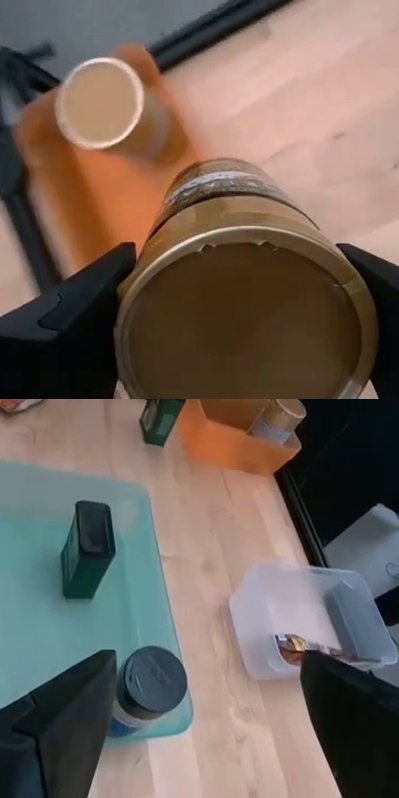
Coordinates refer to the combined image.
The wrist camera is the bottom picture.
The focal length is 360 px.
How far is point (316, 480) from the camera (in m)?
1.63
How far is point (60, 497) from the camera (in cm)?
36.8
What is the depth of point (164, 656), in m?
0.24
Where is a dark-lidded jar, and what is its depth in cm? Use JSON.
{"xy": [149, 684], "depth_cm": 22.5}
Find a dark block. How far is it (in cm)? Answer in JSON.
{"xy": [88, 548], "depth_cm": 29.3}
